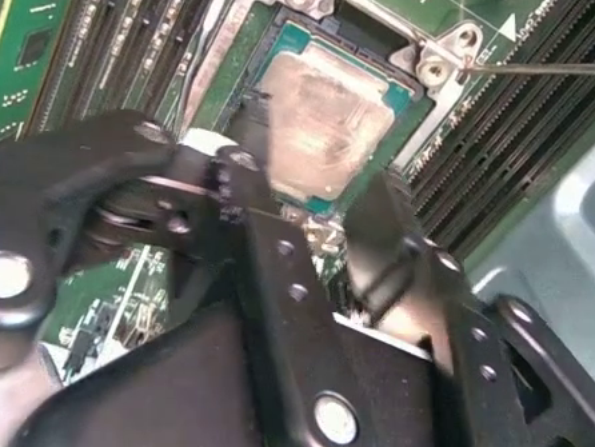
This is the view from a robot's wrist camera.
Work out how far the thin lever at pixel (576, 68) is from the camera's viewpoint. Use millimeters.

122 millimeters

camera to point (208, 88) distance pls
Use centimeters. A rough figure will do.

16 centimeters

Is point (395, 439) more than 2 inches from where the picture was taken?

yes

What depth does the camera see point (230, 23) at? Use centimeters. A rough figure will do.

15 centimeters

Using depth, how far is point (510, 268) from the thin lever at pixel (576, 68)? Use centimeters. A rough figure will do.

9 centimeters

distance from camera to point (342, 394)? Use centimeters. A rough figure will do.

7 centimeters

